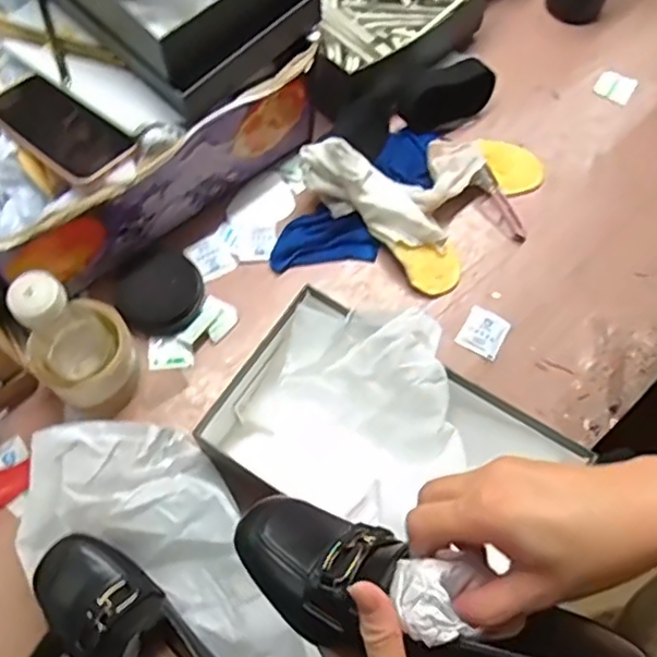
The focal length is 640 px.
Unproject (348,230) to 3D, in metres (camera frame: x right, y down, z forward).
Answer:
(0.020, -0.111, 0.723)

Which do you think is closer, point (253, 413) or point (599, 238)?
point (253, 413)

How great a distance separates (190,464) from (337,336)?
0.578ft

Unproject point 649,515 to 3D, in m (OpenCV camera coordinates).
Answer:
(0.154, 0.090, 0.317)

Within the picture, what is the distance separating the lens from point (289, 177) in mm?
757

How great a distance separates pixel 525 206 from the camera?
756mm

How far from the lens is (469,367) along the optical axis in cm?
68.3

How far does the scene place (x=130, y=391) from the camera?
2.066 feet

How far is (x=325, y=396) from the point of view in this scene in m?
0.612

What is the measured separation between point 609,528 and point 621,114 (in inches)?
26.43

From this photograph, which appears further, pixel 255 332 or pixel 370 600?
pixel 255 332

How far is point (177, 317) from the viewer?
664 millimetres

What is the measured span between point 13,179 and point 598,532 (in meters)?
0.547

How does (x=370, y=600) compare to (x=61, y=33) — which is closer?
(x=370, y=600)

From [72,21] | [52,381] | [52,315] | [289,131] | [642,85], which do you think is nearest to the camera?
[52,315]

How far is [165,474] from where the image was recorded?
0.553 metres

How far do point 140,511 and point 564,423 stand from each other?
1.361 feet

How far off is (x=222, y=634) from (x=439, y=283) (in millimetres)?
402

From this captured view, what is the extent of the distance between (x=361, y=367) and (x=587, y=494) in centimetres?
28.0

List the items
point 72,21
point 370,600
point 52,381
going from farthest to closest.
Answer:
point 72,21 > point 52,381 > point 370,600

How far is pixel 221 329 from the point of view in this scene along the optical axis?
2.213 feet

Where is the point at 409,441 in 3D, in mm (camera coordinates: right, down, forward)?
(72, 104, 595)

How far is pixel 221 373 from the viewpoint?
66.6 cm
